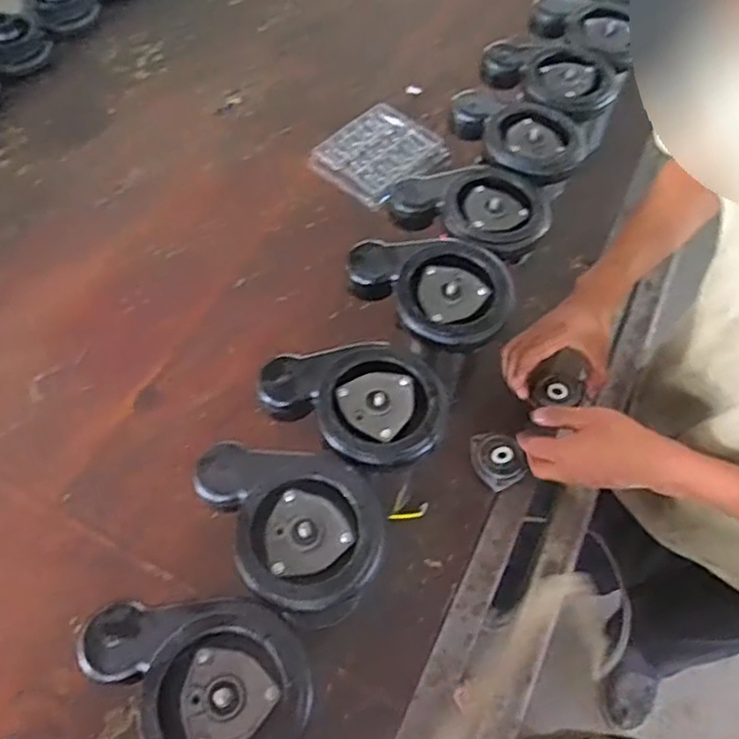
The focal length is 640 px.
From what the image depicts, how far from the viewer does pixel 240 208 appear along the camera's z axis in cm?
93.3

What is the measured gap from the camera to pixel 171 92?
3.543 ft

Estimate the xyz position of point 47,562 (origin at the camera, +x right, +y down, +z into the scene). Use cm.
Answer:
(-33.7, 20.2, 67.3)

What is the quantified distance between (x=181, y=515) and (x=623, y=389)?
1.791 ft

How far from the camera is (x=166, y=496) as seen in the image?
0.71 m

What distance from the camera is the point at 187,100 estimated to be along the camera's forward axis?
3.509 ft

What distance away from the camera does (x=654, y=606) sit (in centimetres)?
91.9

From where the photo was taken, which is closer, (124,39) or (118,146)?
(118,146)

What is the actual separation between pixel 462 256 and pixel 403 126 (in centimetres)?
46.1

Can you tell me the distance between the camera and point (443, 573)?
26.66 inches

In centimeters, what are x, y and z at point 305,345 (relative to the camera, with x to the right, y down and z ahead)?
(-8.3, -3.1, 83.6)

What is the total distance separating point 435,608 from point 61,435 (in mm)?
469

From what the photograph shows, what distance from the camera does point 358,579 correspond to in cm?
49.2

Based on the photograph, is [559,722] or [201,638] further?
[559,722]

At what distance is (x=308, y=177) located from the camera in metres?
0.97

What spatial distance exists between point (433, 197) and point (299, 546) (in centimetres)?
39.7

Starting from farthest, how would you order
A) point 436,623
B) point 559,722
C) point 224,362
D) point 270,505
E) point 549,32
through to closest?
point 559,722 > point 549,32 > point 224,362 > point 436,623 > point 270,505

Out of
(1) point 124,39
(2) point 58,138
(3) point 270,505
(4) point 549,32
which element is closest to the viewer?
(3) point 270,505

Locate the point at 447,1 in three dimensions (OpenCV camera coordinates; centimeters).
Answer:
(14.7, -69.6, 121.6)

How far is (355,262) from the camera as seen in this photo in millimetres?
654

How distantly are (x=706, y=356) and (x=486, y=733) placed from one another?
406 mm

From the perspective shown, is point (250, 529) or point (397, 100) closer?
point (250, 529)

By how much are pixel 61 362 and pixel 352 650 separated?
0.49 m
